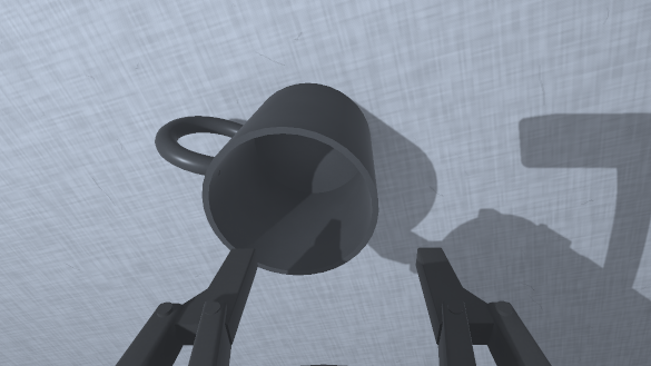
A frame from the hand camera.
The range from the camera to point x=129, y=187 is 244 mm.
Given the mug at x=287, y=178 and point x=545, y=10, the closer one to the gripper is the mug at x=287, y=178.
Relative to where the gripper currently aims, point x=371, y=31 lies 18 mm to the right and 77 mm up.
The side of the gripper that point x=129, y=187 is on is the left.
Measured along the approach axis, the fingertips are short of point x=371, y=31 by 104 mm.
